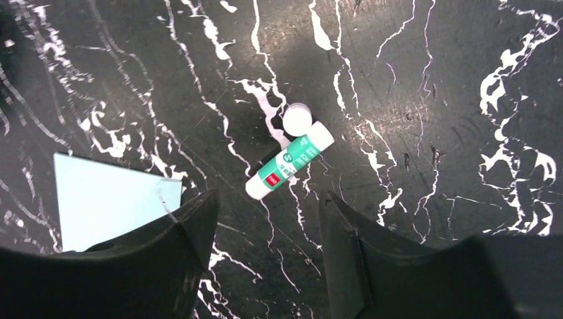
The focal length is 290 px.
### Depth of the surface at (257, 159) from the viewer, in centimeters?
22.9 cm

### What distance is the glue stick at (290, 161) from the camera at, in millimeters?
207 mm

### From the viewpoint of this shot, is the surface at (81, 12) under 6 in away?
no

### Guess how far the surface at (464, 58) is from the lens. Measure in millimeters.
193 mm

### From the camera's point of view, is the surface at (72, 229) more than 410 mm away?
no

